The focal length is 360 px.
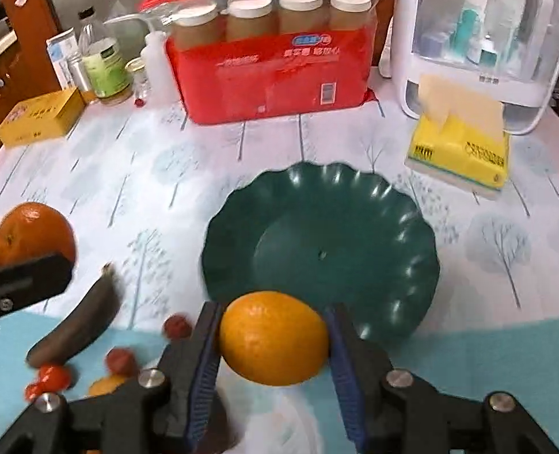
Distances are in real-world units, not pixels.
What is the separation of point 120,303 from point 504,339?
40.6cm

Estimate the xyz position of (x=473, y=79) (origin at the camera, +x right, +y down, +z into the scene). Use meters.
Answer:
(0.262, -0.197, 0.391)

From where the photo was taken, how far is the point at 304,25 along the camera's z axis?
389 millimetres

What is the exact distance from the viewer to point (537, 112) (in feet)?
1.365

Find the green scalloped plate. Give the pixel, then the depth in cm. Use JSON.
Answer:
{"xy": [329, 227], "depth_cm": 38.1}

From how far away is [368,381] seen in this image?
0.075 meters

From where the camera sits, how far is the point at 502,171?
1.182 feet

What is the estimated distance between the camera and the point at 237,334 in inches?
4.12

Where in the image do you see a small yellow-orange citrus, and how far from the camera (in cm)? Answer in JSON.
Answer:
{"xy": [272, 335], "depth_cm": 10.3}

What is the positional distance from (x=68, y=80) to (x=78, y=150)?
0.695ft

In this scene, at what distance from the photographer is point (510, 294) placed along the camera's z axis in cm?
32.0

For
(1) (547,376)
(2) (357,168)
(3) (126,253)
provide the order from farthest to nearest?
(2) (357,168) > (3) (126,253) > (1) (547,376)

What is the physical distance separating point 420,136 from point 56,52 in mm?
684

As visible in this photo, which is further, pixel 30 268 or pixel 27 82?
pixel 27 82

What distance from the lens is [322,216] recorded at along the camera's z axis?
0.389 metres

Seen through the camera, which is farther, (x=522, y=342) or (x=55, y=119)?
(x=55, y=119)

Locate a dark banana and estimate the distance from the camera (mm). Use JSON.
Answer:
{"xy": [79, 320], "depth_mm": 304}

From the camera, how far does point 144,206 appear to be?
0.426 m

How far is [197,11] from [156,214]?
25.7 centimetres

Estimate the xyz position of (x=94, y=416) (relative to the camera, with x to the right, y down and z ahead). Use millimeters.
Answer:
(-42, 43, 63)
